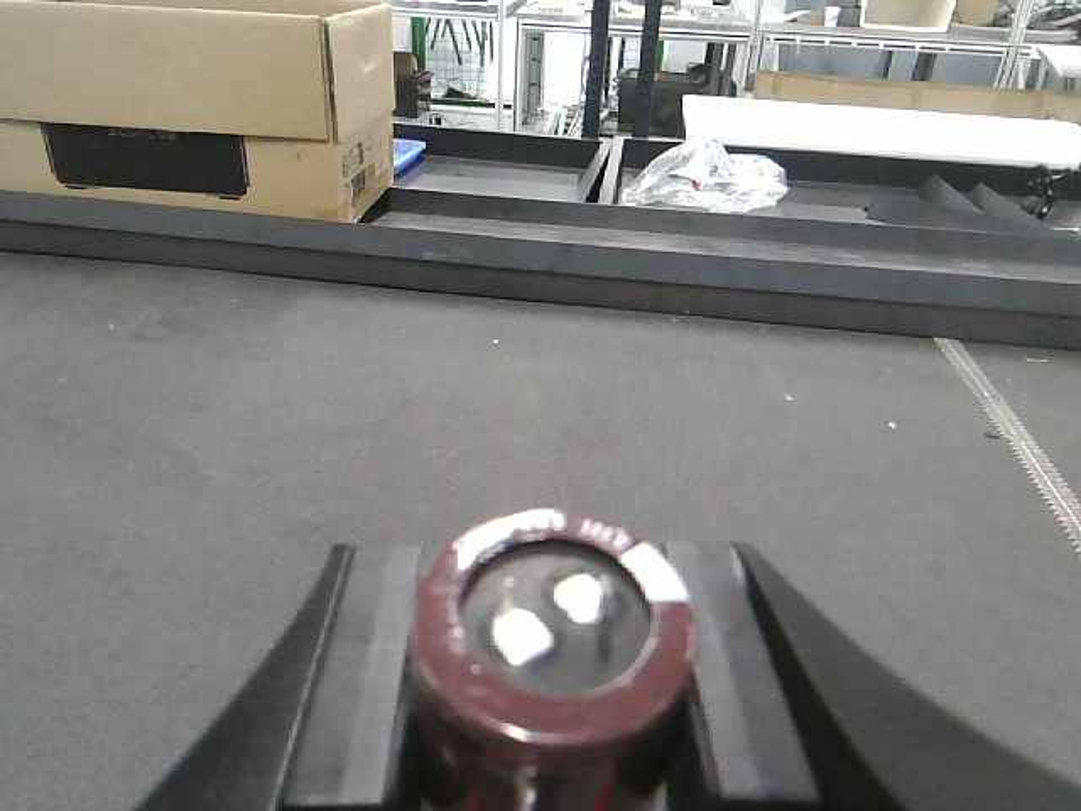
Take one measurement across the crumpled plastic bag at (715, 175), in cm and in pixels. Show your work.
Real size ≈ 28.2 cm
Edges: (643, 169), (786, 181)
Size in pixels = sqrt((786 - 643)^2 + (181 - 169)^2) = 144 px
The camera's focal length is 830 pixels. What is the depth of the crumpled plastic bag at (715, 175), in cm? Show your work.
Depth = focal length * real size / size in pixels = 830 * 28.2 / 144 = 162.5 cm
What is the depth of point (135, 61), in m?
0.925
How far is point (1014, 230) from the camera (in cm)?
145.3
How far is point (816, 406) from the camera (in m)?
0.802
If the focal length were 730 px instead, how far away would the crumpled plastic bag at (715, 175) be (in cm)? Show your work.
Depth = focal length * real size / size in pixels = 730 * 28.2 / 144 = 143.0 cm
